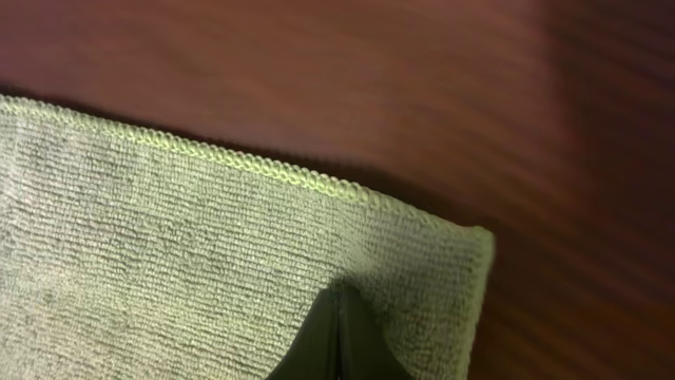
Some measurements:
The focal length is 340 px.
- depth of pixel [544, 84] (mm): 90
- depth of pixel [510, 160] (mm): 91
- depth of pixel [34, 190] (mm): 110
